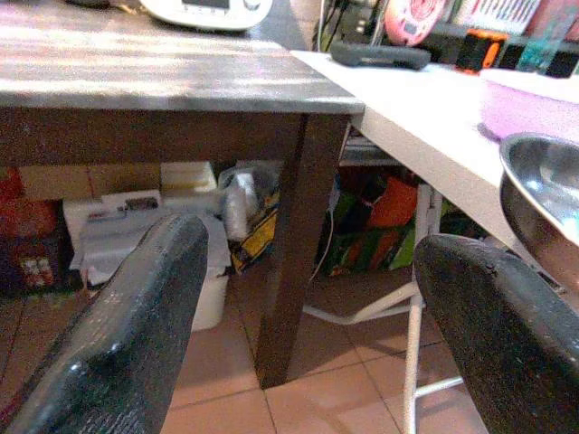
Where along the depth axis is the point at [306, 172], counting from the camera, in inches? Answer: 20.8 inches
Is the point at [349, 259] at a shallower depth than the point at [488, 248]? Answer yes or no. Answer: no
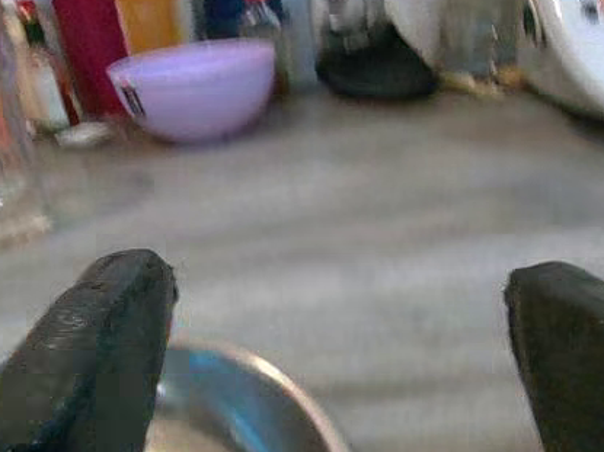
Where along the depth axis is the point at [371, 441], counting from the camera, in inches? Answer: 6.7 inches
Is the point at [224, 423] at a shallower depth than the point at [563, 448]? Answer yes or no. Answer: no
